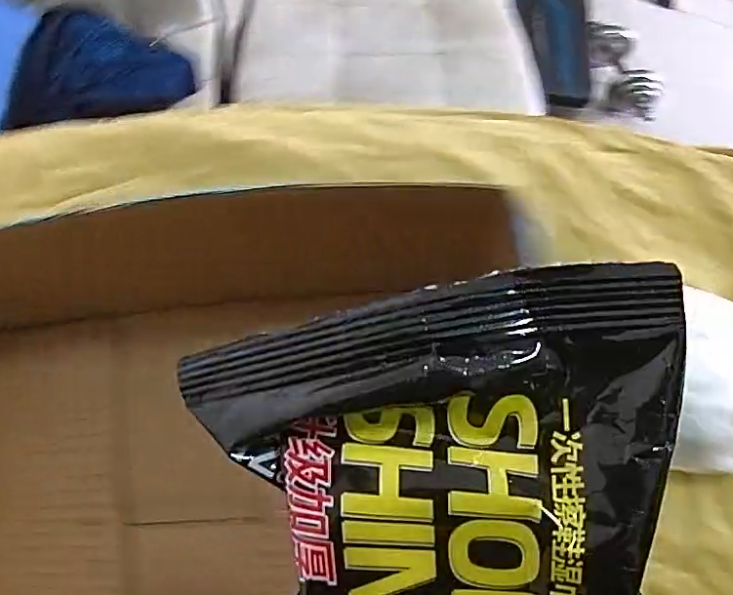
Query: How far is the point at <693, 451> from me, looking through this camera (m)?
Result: Close to 0.294 meters.
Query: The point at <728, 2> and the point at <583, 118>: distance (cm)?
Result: 95.8 centimeters
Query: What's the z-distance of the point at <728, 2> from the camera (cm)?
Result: Maybe 156.7 centimeters.
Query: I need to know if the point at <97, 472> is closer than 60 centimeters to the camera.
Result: yes
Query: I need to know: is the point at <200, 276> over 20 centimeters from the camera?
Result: yes
